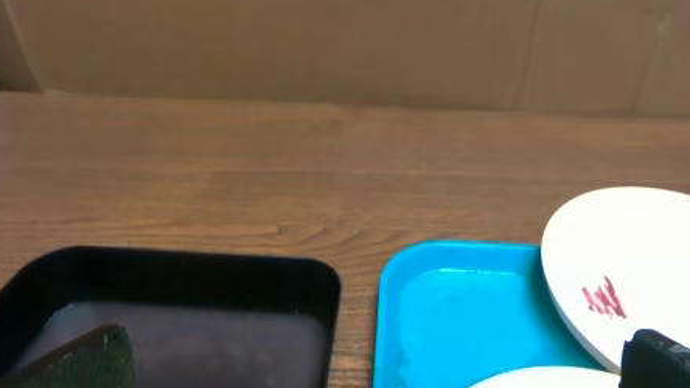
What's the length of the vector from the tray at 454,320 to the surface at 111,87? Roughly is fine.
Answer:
54 cm.
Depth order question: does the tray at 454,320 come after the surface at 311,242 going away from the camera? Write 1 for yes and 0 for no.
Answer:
0
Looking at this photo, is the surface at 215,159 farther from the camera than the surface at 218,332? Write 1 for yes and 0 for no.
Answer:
1
